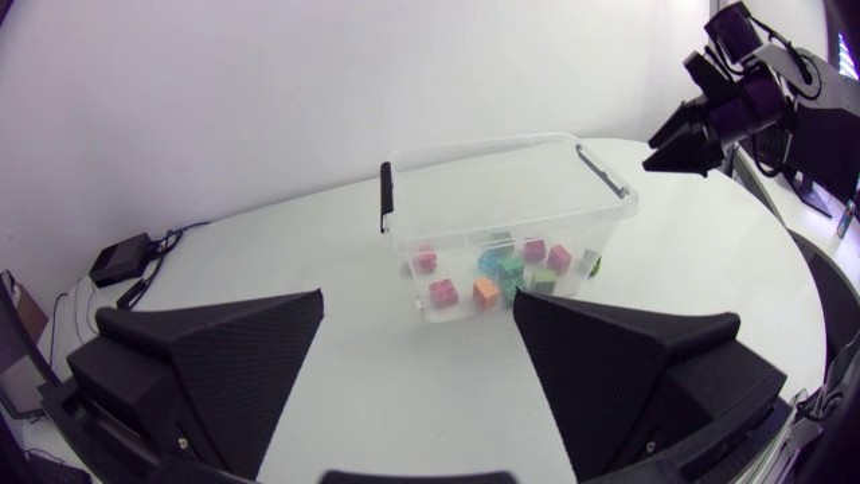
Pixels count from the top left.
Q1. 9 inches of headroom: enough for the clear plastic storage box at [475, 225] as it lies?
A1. Yes

